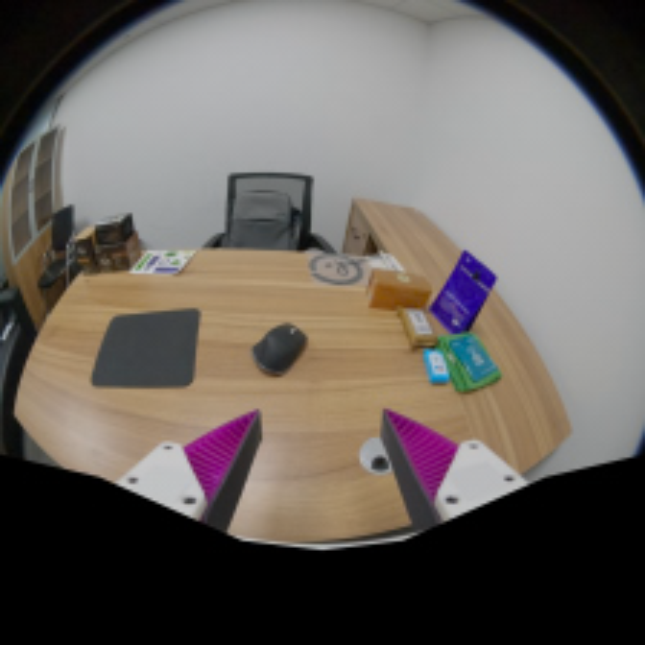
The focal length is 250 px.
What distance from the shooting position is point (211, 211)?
1.652m

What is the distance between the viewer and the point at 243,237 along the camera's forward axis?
1032 mm

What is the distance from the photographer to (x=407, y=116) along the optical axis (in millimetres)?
1247

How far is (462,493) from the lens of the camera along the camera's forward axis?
0.063 metres

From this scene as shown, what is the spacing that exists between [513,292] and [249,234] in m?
1.145

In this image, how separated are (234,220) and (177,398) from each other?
2.870 ft

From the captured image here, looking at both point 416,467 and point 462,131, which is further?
point 462,131

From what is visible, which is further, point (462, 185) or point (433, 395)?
point (462, 185)

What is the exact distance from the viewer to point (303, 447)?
0.353 metres

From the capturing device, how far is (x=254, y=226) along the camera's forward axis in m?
1.035

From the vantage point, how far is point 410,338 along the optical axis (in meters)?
0.547

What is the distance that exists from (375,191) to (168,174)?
1.586 metres

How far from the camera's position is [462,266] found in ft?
1.828

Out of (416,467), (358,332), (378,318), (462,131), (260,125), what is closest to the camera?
(416,467)

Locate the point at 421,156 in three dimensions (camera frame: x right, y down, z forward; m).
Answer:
(0.692, -1.150, 1.382)

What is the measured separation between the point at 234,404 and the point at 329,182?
1.672m

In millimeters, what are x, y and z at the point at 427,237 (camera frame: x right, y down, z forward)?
(508, -407, 1103)

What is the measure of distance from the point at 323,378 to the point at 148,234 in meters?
2.080

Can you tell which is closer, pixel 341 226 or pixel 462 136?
pixel 462 136

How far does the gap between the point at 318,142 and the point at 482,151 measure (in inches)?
42.17

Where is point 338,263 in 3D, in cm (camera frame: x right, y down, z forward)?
(4.7, -17.7, 75.6)

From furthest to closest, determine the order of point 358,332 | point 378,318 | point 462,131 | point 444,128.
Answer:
point 444,128
point 462,131
point 378,318
point 358,332

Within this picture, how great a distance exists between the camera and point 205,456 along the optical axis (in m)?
0.098
